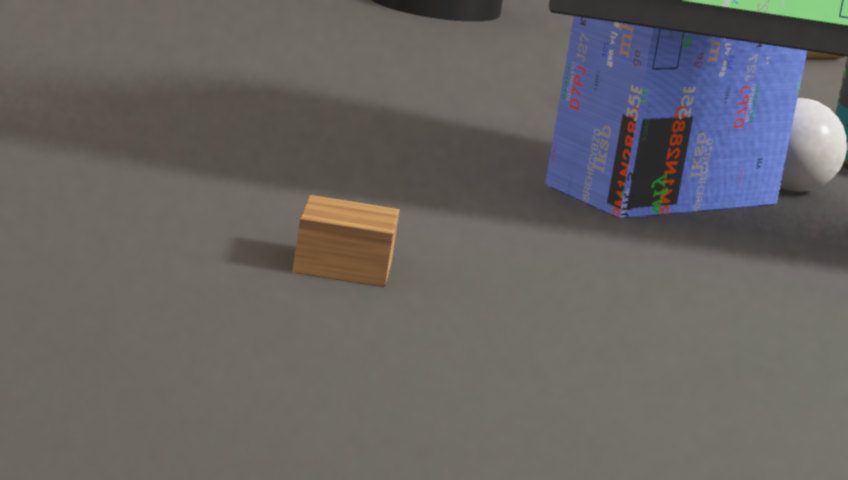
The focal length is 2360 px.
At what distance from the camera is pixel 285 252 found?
82.6 cm

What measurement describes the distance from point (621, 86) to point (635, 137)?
0.82 inches

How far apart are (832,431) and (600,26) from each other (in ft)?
0.822

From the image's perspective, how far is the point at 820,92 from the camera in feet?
4.012

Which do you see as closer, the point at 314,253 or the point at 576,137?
the point at 314,253

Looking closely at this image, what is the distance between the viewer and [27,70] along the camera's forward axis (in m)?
1.019

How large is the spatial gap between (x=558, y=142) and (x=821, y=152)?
0.119 m

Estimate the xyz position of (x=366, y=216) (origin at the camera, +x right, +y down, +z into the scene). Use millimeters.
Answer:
(-20, -8, 813)

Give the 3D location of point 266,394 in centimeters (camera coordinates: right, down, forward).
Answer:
(-4.6, 4.5, 69.2)

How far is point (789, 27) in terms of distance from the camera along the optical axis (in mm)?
867

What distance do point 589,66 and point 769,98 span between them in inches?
3.17

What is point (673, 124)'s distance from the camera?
93.4 cm

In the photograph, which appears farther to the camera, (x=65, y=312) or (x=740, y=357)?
(x=740, y=357)

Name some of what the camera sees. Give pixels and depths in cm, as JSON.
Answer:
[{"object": "block", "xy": [345, 241], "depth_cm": 80.1}]

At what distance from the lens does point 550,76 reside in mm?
1163

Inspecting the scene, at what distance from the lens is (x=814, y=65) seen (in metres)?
1.289

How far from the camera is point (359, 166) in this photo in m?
0.950
